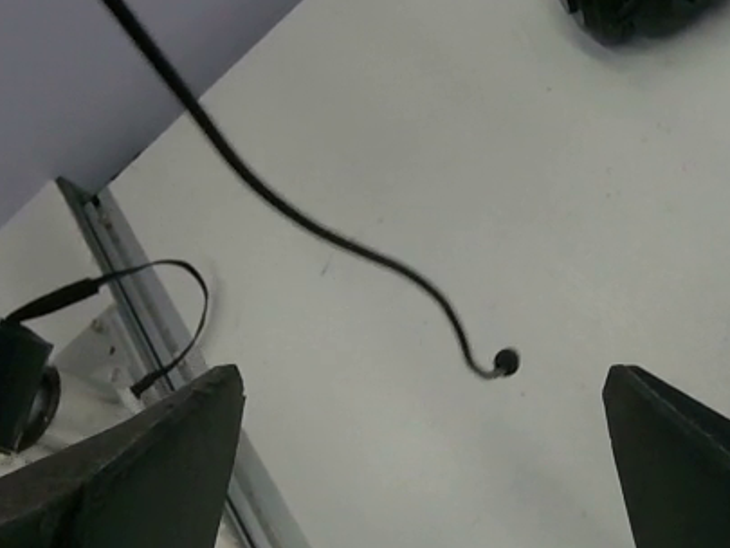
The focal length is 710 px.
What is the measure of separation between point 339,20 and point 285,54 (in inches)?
2.30

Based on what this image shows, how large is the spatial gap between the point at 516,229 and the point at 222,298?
23.8 cm

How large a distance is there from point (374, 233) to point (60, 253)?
321 mm

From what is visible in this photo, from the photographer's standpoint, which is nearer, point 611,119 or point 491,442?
point 491,442

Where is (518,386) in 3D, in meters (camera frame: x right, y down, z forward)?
(0.092, 0.068, 0.420)

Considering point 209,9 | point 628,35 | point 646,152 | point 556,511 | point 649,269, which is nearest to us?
point 556,511

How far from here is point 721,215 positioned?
402 mm

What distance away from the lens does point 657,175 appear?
1.415 ft

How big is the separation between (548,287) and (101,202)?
1.470ft

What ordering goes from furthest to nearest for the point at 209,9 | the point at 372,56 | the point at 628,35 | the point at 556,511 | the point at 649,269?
the point at 209,9
the point at 372,56
the point at 628,35
the point at 649,269
the point at 556,511

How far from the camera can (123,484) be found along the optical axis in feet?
0.32

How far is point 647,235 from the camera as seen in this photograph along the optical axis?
419 mm

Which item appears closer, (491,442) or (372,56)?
(491,442)

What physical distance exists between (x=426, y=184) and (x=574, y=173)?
0.357ft

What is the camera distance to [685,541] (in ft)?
0.33

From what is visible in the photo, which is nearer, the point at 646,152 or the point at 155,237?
the point at 646,152

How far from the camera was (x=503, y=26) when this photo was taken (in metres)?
0.54

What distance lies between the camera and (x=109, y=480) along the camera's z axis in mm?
93

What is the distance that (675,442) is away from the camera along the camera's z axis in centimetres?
10.4

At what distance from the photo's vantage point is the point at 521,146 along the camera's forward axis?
48.9 cm

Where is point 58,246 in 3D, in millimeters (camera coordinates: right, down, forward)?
(-280, -26, 676)

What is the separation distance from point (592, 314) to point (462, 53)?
24.8cm

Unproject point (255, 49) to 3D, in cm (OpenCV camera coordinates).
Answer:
(-10.3, -21.2, 67.8)
